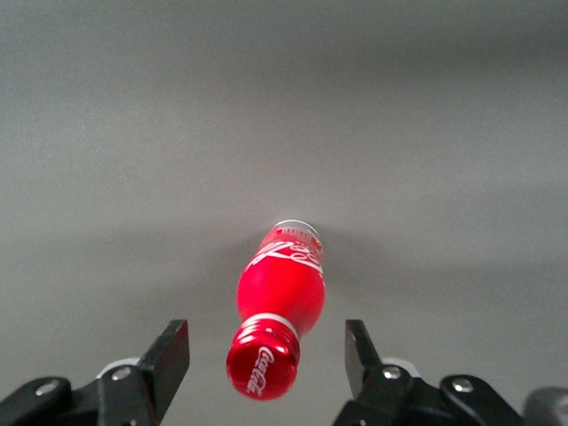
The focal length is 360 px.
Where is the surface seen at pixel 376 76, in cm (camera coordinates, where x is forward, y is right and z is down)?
(29.7, 7.6, -11.4)

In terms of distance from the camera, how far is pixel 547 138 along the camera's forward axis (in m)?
0.298

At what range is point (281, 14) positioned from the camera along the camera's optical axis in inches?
11.44

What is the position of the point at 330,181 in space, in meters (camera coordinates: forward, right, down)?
(0.313, 0.040, -0.027)

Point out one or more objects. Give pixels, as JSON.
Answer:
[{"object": "upright coke bottle", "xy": [278, 304]}]

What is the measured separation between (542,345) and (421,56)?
0.280m

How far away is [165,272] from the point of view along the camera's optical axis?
12.95 inches

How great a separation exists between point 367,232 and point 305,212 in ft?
0.190

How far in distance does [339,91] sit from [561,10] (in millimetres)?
183

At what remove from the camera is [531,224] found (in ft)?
1.016

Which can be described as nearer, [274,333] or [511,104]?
[274,333]

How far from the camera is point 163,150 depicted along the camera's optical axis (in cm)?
31.3

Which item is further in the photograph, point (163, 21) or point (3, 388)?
point (3, 388)

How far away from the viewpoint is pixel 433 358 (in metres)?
0.334

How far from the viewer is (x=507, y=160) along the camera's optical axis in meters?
0.303

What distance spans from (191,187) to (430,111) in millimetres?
214

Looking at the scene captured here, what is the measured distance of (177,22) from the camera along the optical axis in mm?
294
